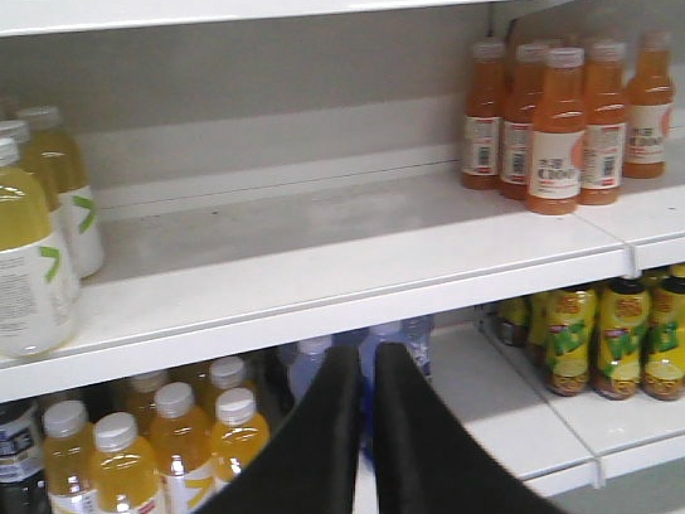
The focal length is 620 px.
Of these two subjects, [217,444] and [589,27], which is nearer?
[217,444]

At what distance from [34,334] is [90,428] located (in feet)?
0.607

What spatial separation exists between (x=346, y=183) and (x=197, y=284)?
32.2cm

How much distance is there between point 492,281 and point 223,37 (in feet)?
1.469

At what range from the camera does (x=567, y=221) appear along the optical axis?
0.744 m

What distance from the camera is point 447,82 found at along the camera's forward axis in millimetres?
885

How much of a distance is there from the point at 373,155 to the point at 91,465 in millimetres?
532

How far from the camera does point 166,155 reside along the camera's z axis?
0.828m

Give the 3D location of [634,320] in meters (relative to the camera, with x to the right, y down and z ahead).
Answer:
(0.391, 0.085, 0.835)

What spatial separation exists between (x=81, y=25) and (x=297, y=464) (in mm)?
447

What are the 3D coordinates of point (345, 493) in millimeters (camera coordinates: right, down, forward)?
(0, 27, 72)

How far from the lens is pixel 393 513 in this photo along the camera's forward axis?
8.6 centimetres

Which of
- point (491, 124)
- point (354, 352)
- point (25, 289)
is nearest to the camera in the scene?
point (354, 352)

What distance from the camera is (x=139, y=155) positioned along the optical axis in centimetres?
81.8

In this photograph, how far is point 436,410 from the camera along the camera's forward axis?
9.2 cm

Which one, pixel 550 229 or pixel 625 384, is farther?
pixel 625 384

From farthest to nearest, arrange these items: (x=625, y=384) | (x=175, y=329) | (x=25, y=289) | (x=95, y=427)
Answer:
1. (x=625, y=384)
2. (x=95, y=427)
3. (x=175, y=329)
4. (x=25, y=289)

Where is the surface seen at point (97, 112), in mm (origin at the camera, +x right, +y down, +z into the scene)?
(-302, -179, 779)

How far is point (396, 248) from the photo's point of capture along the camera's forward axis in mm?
710

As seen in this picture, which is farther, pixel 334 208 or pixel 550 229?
pixel 334 208

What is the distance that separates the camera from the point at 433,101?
89.4 cm

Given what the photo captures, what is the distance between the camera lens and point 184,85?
792 mm

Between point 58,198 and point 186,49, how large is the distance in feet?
0.849
